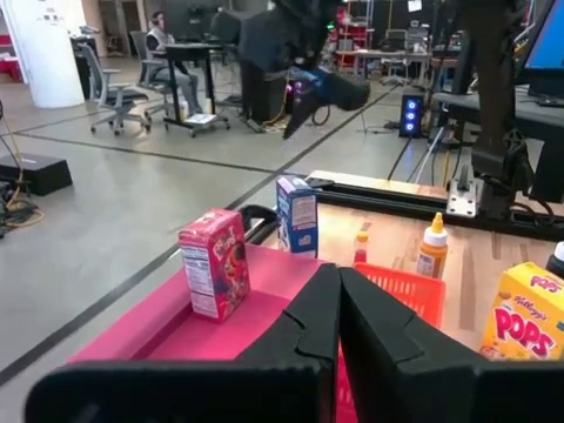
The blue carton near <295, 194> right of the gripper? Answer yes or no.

No

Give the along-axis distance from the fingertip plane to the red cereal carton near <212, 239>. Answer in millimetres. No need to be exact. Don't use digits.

Two hundred eighty-five millimetres

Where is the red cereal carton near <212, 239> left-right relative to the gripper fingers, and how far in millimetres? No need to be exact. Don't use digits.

One hundred ten millimetres left

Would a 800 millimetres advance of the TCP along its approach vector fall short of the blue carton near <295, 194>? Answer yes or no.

No

